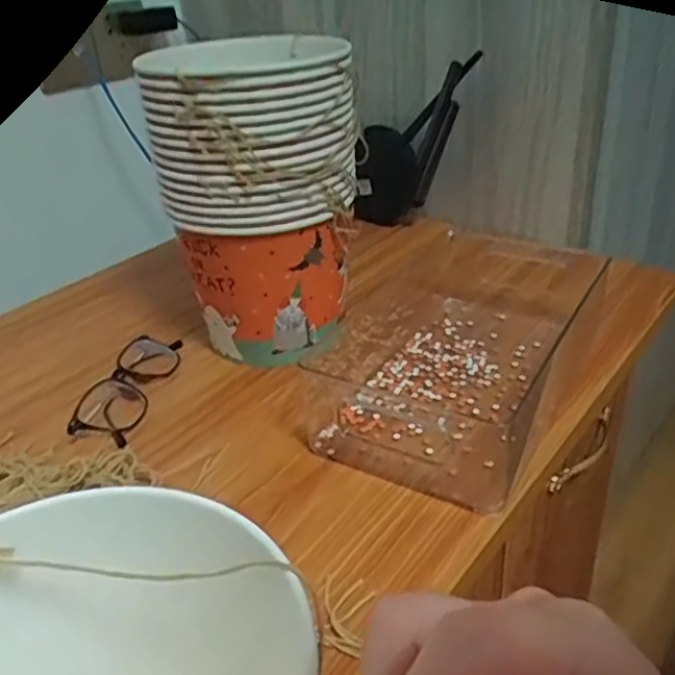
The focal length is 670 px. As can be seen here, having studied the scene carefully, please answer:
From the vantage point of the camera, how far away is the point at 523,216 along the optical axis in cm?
80.4

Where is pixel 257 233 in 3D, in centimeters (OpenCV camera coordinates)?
(-6.1, -7.9, 50.9)

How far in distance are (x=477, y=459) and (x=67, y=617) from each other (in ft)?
0.898

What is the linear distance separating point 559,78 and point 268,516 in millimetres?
543

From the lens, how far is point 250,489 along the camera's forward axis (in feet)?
1.542

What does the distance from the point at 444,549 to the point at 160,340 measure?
338 mm

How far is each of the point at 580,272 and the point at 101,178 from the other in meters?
0.497

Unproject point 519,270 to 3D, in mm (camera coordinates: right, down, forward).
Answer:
(165, -61, 607)

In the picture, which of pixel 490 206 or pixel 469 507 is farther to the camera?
pixel 490 206

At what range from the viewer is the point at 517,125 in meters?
0.750

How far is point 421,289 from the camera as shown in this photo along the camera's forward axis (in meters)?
0.653

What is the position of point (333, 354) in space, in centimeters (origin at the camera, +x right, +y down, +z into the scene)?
(-0.3, 1.5, 59.0)

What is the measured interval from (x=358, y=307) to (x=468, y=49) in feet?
1.081

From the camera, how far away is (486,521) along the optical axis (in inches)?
16.42

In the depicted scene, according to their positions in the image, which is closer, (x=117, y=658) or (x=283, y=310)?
(x=117, y=658)

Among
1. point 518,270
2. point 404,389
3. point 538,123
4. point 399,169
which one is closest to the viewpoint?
point 404,389

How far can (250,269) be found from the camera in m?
0.528

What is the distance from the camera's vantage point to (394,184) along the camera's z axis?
0.822 meters

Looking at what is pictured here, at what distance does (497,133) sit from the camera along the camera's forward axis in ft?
2.530

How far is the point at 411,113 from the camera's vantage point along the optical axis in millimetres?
799

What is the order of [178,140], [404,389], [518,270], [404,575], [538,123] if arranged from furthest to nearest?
[538,123], [518,270], [404,389], [178,140], [404,575]

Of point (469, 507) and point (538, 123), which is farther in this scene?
point (538, 123)

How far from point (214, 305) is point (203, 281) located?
0.075ft
